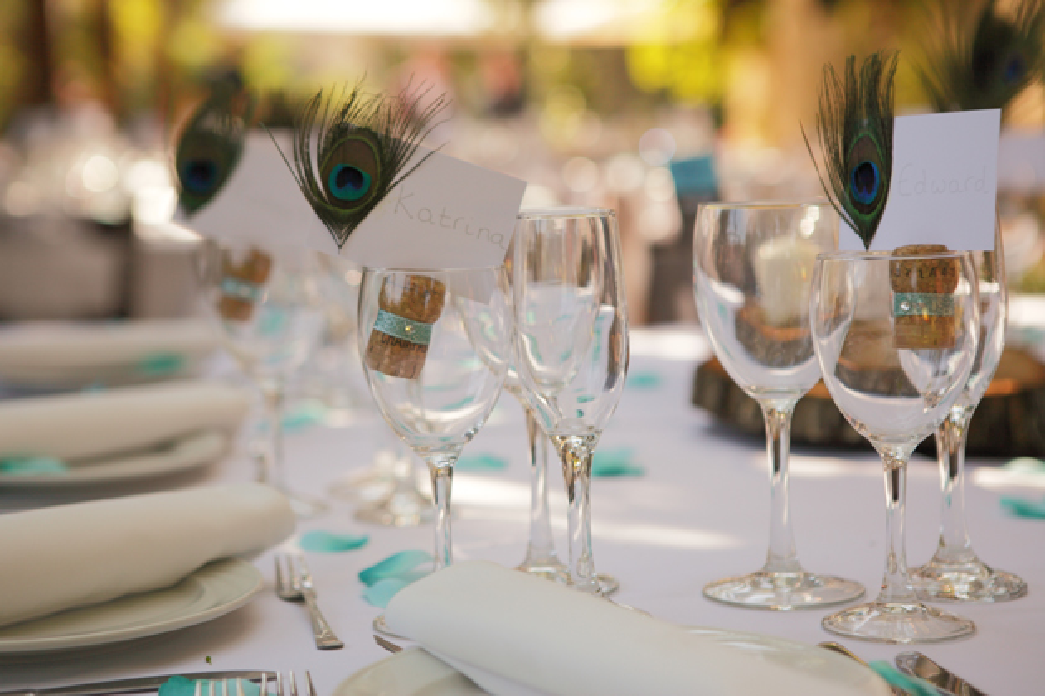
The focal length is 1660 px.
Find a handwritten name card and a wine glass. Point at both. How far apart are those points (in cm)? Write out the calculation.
Handwritten name card: at (941, 183), depth: about 77.2 cm
Wine glass: at (767, 362), depth: about 82.2 cm
Difference in the image plane: about 11.2 cm
Depth difference = 82.2 - 77.2 = 5.0 cm
Total distance = sqrt(difference in the image plane^2 + depth difference^2) = sqrt(11.2^2 + 5.0^2) = 12.3 cm
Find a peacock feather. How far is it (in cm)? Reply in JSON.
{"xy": [856, 141], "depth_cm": 76.4}
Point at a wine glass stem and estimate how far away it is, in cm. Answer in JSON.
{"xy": [780, 489], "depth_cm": 83.4}
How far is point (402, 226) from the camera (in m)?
0.78
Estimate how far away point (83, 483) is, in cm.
100.7
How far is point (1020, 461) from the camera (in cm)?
108.0
